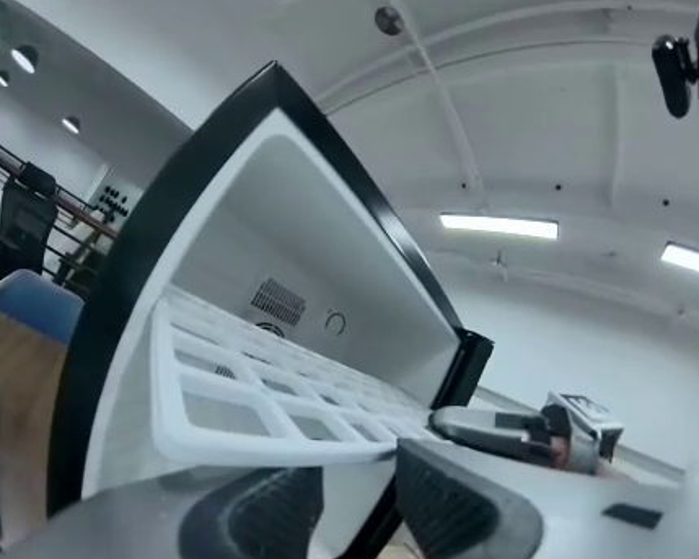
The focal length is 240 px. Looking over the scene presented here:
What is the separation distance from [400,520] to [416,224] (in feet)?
11.75

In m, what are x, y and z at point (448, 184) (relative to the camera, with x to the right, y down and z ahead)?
(1.171, -1.165, 2.800)

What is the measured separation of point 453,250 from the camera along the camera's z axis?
3381 millimetres

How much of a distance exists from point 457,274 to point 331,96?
284.9cm

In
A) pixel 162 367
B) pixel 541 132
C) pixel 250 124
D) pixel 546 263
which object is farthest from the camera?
pixel 546 263

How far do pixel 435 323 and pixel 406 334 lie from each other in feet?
0.30

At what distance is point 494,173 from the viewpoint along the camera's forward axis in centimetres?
228.6

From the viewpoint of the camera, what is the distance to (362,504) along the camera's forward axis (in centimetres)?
28.7

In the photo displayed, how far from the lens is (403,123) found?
2383mm

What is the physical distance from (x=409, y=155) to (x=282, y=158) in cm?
301.1

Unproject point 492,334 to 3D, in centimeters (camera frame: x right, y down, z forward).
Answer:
(185.6, 67.5, 282.5)

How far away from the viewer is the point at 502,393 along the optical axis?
241.9cm

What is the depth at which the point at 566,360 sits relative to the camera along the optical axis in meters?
2.14

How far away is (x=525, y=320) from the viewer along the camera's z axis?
2.65m

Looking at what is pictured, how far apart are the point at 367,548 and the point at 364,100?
10.111ft

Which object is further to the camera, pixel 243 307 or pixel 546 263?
pixel 546 263

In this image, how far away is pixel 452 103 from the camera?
1909 mm

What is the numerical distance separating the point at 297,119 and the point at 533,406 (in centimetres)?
328.1

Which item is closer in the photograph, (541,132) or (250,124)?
(250,124)

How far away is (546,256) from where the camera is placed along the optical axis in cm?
251.3

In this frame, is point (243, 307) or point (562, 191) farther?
point (562, 191)

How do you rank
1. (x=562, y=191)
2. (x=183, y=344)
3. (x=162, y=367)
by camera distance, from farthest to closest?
(x=562, y=191) > (x=183, y=344) > (x=162, y=367)

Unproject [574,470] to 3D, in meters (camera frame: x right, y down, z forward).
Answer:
(0.163, 0.131, 0.103)
